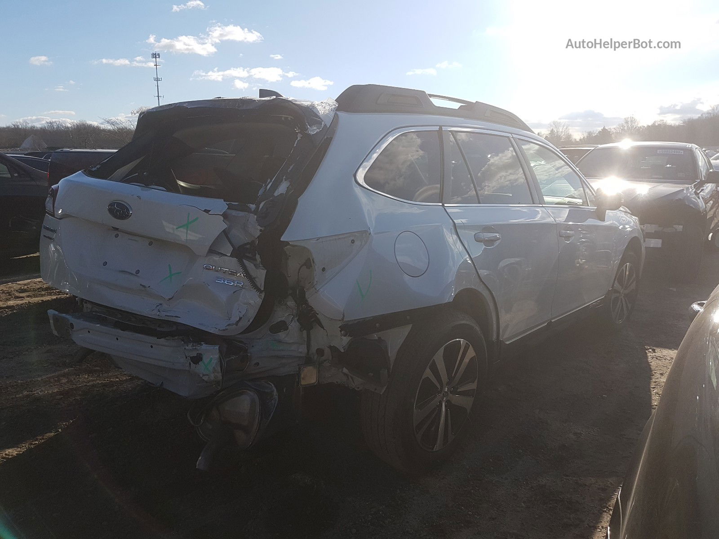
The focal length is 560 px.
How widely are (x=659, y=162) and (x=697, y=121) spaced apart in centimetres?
8066

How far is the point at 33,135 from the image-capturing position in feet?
200

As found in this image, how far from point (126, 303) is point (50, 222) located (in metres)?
0.79

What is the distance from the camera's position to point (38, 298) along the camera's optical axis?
5.96 metres

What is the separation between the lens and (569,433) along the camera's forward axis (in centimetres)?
341

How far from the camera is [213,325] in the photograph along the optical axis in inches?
91.1

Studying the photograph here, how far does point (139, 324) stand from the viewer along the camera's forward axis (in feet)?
8.30

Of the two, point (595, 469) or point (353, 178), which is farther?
point (595, 469)

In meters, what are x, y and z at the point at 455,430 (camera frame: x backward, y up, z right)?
(-3.04, -0.87, 0.52)

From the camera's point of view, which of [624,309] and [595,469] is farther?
[624,309]

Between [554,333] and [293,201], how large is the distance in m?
2.53

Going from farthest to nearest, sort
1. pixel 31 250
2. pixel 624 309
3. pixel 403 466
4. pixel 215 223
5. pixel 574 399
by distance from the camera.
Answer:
pixel 31 250 → pixel 624 309 → pixel 574 399 → pixel 403 466 → pixel 215 223

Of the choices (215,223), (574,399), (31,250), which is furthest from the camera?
(31,250)

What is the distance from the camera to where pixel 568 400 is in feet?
12.7

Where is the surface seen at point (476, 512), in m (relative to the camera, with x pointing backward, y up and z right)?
(-2.62, -1.14, 0.55)

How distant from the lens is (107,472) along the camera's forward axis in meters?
2.80

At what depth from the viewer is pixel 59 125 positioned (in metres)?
72.1

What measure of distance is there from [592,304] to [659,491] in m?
3.41

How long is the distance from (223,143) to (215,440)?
186 centimetres

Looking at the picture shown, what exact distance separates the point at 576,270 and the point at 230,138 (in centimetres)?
262

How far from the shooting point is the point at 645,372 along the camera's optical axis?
4.43 meters

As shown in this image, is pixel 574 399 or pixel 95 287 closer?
pixel 95 287

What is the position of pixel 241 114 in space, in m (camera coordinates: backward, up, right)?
(-2.73, 0.76, -0.58)
